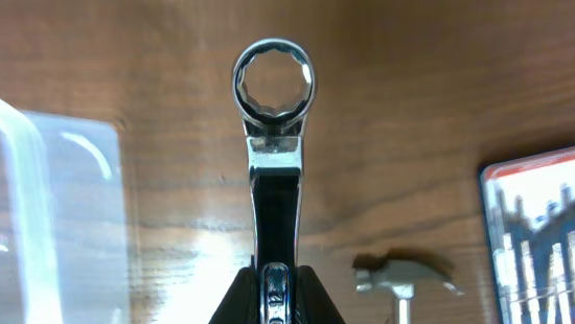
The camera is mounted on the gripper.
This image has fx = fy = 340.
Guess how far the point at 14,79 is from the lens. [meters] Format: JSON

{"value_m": 0.204}

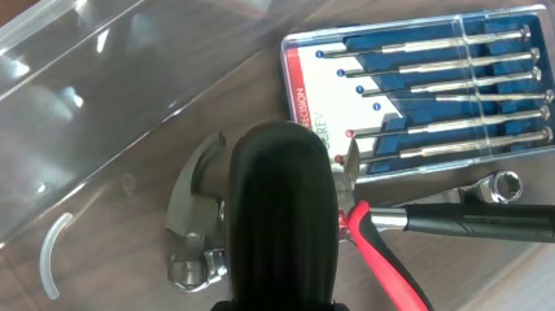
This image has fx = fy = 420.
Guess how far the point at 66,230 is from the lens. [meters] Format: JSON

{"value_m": 0.193}

